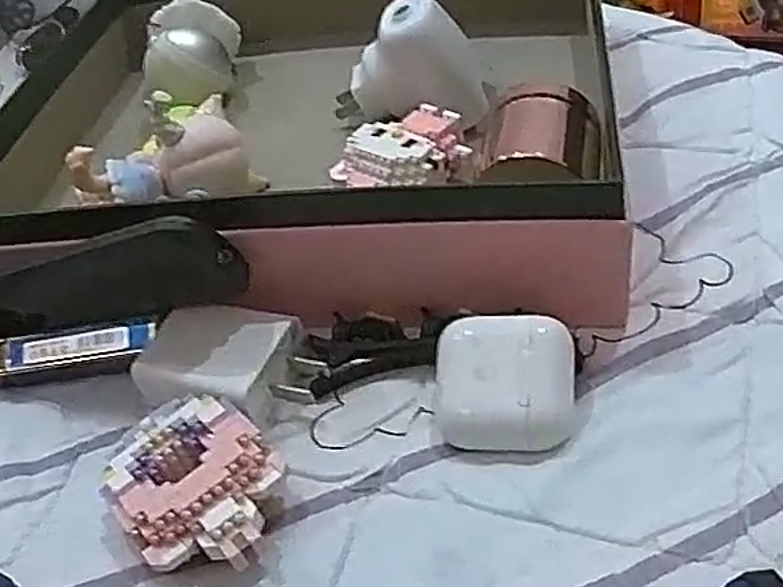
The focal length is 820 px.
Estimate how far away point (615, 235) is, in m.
0.25
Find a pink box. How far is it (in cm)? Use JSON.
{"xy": [380, 252], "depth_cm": 26.6}
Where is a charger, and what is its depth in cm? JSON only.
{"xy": [210, 362], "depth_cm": 27.0}
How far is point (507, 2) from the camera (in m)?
0.41
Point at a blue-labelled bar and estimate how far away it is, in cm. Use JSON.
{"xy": [67, 352], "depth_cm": 29.2}
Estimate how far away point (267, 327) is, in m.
0.28
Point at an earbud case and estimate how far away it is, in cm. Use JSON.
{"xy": [503, 386], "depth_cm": 24.0}
